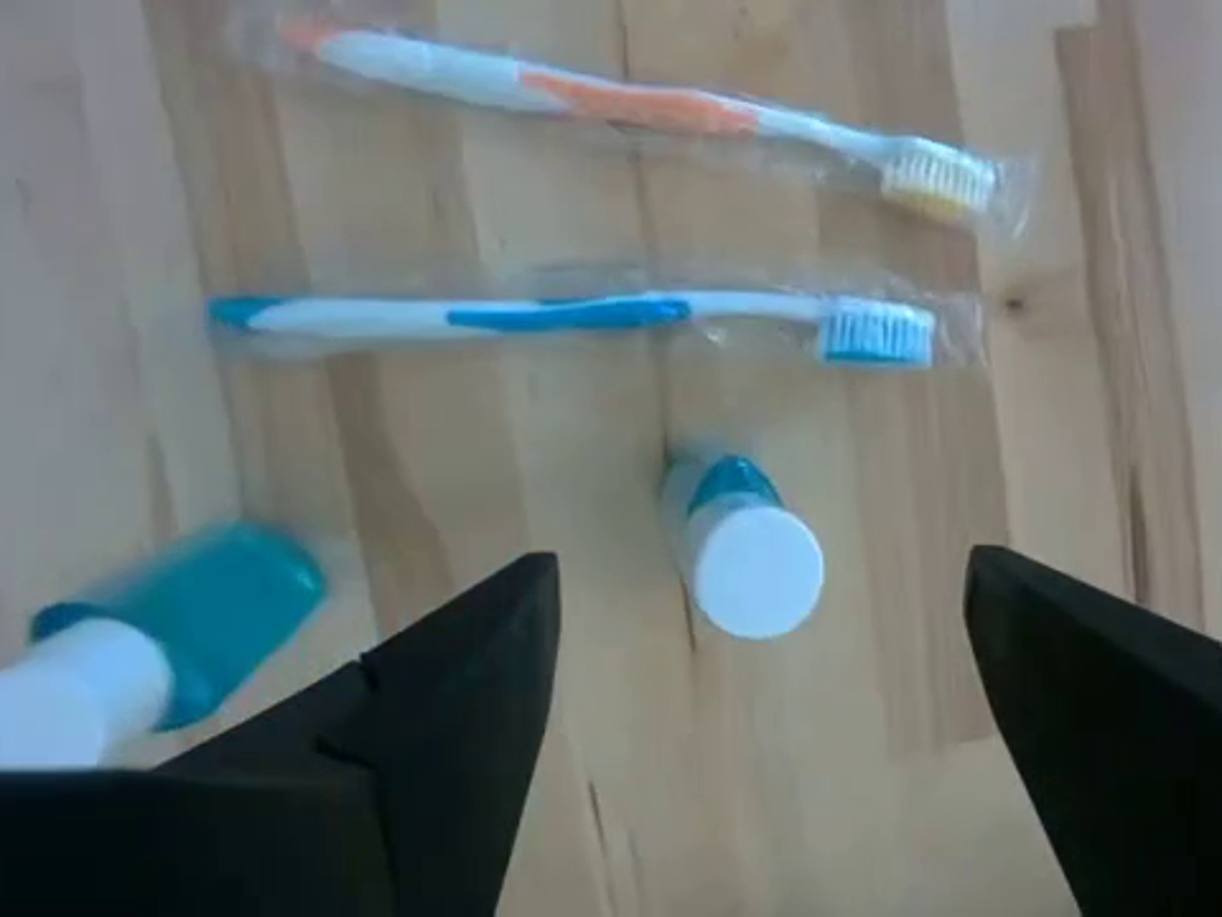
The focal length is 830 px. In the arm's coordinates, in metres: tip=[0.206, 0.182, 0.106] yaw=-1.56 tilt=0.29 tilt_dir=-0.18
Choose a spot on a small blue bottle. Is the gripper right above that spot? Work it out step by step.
Small blue bottle: at (156, 640)
Spot straight below the gripper: (756, 548)
Offset right in the image: about -0.107 m
Offset up in the image: about -0.019 m
Image right, in the arm's axes = (cos(yaw), sin(yaw)) = (cos(-1.56), sin(-1.56)) = (0.011, -1.000)
Image up, in the arm's axes = (-sin(yaw), cos(yaw)) = (1.000, 0.011)
Move = offset right * image right + offset up * image up = -0.107 * (0.011, -1.000) + (-0.019) * (1.000, 0.011) = (-0.020, 0.107) m
Goal = tip + move = (0.206, 0.182) + (-0.020, 0.107) = (0.186, 0.289) m
Distance to move = sqrt((-0.020)^2 + 0.107^2) = 0.109 m
Lined up (within 0.02 m)? 0.109 >= 0.02, so no
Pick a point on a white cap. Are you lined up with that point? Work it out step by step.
White cap: at (754, 561)
Spot straight below the gripper: (756, 548)
Offset right in the image: about 0.000 m
Offset up in the image: about -0.002 m
Image right, in the arm's axes = (cos(yaw), sin(yaw)) = (cos(-1.56), sin(-1.56)) = (0.011, -1.000)
Image up, in the arm's axes = (-sin(yaw), cos(yaw)) = (1.000, 0.011)
Move = offset right * image right + offset up * image up = 0.000 * (0.011, -1.000) + (-0.002) * (1.000, 0.011) = (-0.002, 0.000) m
Goal = tip + move = (0.206, 0.182) + (-0.002, 0.000) = (0.204, 0.182) m
Distance to move = sqrt((-0.002)^2 + 0.000^2) = 0.002 m
Lined up (within 0.02 m)? 0.002 < 0.02, so yes
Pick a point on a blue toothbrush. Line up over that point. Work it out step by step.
Blue toothbrush: at (874, 332)
Spot straight below the gripper: (756, 548)
Offset right in the image: about 0.039 m
Offset up in the image: about 0.041 m
Image right, in the arm's axes = (cos(yaw), sin(yaw)) = (cos(-1.56), sin(-1.56)) = (0.011, -1.000)
Image up, in the arm's axes = (-sin(yaw), cos(yaw)) = (1.000, 0.011)
Move = offset right * image right + offset up * image up = 0.039 * (0.011, -1.000) + 0.041 * (1.000, 0.011) = (0.041, -0.039) m
Goal = tip + move = (0.206, 0.182) + (0.041, -0.039) = (0.247, 0.143) m
Distance to move = sqrt(0.041^2 + (-0.039)^2) = 0.057 m
Lined up before moving (within 0.02 m)? 0.057 >= 0.02, so no
